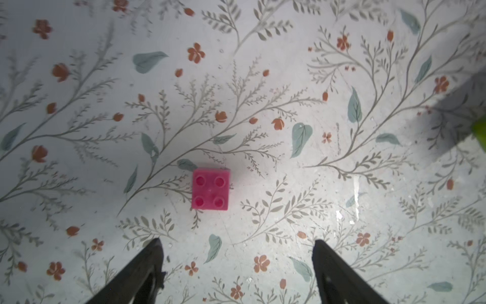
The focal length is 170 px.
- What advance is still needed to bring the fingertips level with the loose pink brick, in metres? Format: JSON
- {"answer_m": 0.054}
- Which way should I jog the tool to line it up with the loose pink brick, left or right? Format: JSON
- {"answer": "left"}
